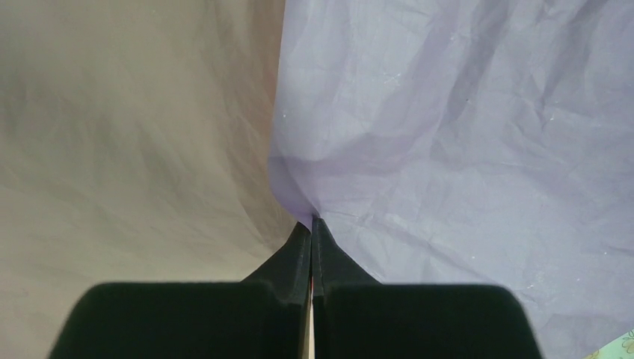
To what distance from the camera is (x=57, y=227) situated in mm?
135

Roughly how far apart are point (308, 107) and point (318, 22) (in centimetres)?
3.0

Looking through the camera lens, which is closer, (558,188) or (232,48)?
(232,48)

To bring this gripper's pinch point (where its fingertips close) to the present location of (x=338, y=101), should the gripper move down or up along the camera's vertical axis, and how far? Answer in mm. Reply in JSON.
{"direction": "up", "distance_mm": 51}

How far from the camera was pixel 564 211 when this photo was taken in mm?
167

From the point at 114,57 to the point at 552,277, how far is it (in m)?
0.243

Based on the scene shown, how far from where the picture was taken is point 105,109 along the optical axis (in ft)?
0.388

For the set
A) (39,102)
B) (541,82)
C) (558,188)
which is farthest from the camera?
(558,188)

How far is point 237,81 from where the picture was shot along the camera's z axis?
0.395 feet

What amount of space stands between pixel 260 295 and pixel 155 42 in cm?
11.1

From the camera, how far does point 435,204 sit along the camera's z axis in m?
0.154

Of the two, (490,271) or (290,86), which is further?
(490,271)

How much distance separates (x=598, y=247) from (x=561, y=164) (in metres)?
0.067

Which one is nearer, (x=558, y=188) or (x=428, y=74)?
(x=428, y=74)

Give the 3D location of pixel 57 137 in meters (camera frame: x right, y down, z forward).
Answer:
(-0.099, -0.017, 0.120)

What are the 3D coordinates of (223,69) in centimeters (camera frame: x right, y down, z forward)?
(-3.5, -4.2, 11.8)

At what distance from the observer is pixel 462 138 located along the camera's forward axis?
0.463 ft

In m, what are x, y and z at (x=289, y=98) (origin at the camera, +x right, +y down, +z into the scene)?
(-0.011, -0.033, 0.124)

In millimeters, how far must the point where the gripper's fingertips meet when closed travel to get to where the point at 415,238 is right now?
52

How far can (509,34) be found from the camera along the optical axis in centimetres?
12.7

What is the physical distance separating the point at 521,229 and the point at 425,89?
0.099 metres

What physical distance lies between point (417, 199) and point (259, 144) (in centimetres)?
7.8

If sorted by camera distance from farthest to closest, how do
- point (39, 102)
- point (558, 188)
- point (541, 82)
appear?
point (558, 188), point (541, 82), point (39, 102)

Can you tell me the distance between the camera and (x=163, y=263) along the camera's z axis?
0.149 meters

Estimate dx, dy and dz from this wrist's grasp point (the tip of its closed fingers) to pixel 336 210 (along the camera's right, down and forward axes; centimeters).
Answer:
(1.0, -0.6, 0.3)

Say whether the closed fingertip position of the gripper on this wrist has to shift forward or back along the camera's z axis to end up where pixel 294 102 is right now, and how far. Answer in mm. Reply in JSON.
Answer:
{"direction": "back", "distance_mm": 24}

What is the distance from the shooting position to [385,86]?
126 mm
